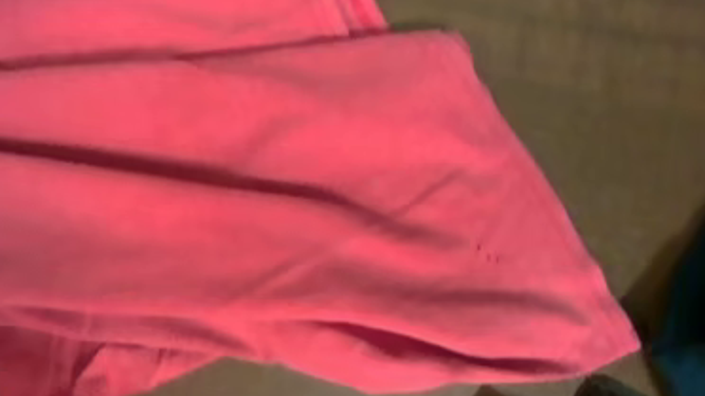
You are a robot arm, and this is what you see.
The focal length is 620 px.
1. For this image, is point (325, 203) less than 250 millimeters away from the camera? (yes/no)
no
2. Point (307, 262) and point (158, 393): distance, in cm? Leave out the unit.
11.3
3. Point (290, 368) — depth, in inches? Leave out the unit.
14.0
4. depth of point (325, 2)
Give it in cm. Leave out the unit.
38.9
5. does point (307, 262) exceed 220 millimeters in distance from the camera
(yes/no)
yes
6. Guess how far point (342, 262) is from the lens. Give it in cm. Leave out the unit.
36.5
